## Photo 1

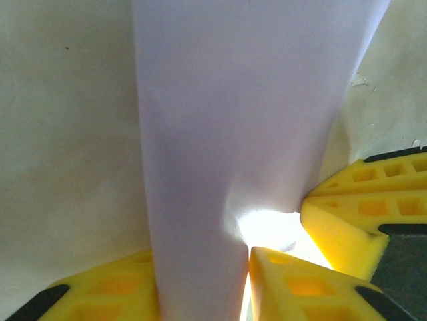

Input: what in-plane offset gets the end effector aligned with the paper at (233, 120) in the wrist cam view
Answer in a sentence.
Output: Depth aside, aligning with the paper at (233, 120) needs a move of 0.7 cm right and 4.7 cm up.
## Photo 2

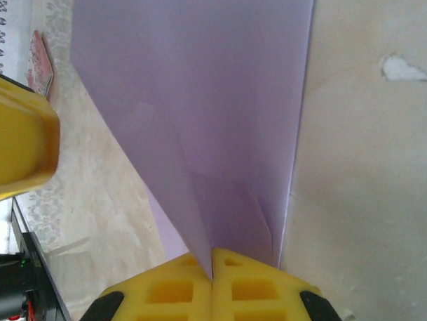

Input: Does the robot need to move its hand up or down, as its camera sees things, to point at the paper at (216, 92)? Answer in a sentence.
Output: To face the paper at (216, 92) head-on, the arm should shift in its camera frame up.
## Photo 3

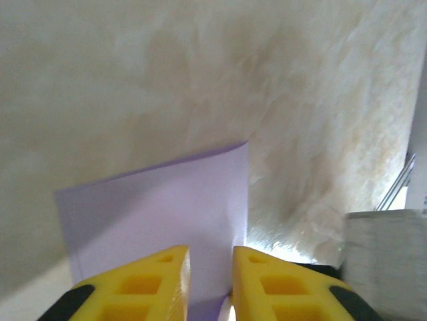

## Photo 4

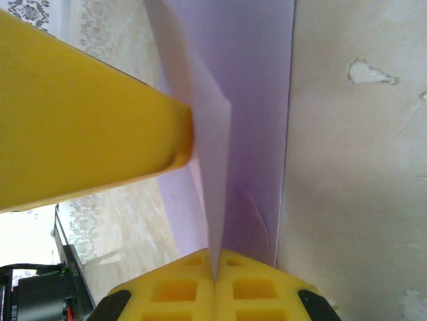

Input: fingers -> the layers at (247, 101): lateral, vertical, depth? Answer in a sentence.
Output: The TCP reaches the layers at (247, 101) after a tool-frame translation of 1.2 cm right, 5.1 cm up and 3.1 cm forward.
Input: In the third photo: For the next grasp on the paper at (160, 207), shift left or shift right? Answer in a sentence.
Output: Relative to the gripper, the paper at (160, 207) is on the left.
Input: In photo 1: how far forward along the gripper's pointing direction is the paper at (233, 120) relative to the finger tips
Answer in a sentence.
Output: The gripper's remaining advance to be level with the paper at (233, 120) is 1.3 cm.
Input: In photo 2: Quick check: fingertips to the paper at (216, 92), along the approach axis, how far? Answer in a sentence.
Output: Depth-wise, along the approach, the paper at (216, 92) lies in front of the fingers by 4.1 cm.
